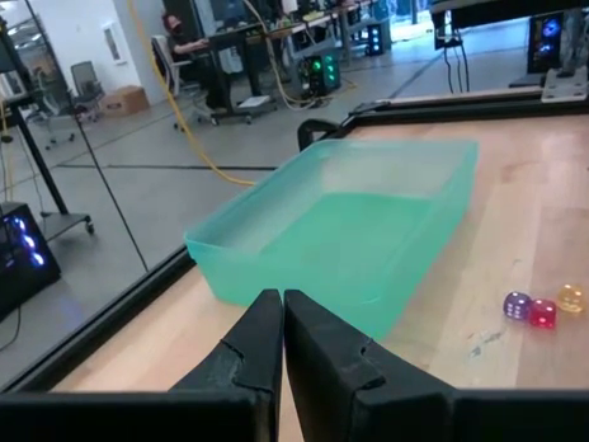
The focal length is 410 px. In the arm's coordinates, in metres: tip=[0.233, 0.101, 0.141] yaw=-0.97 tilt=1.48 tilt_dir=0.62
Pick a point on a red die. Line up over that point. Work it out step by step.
Red die: pixel (545, 309)
Where the gripper would land: below the image
Gap right in the image: about 0.161 m
Gap up in the image: about 0.125 m
Image right, in the arm's axes = (cos(yaw), sin(yaw)) = (cos(-0.97), sin(-0.97)) = (0.565, -0.825)
Image up, in the arm's axes = (-sin(yaw), cos(yaw)) = (0.825, 0.565)
Move = gap right * image right + gap up * image up = 0.161 * (0.565, -0.825) + 0.125 * (0.825, 0.565) = (0.194, -0.062) m
Target = tip + move = (0.233, 0.101) + (0.194, -0.062) = (0.427, 0.039) m
Length of the move = sqrt(0.194^2 + (-0.062)^2) = 0.204 m
Lined up to begin with (within 0.02 m)? 0.204 >= 0.02, so no
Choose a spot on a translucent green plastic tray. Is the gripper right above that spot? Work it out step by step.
Translucent green plastic tray: pixel (335, 233)
Where the gripper would land: below the image
Gap right in the image: about 0.060 m
Gap up in the image: about 0.300 m
Image right, in the arm's axes = (cos(yaw), sin(yaw)) = (cos(-0.97), sin(-0.97)) = (0.565, -0.825)
Image up, in the arm's axes = (-sin(yaw), cos(yaw)) = (0.825, 0.565)
Move = gap right * image right + gap up * image up = 0.060 * (0.565, -0.825) + 0.300 * (0.825, 0.565) = (0.281, 0.120) m
Target = tip + move = (0.233, 0.101) + (0.281, 0.120) = (0.514, 0.221) m
Length of the move = sqrt(0.281^2 + 0.120^2) = 0.306 m
Lined up (within 0.02 m)? 0.306 >= 0.02, so no
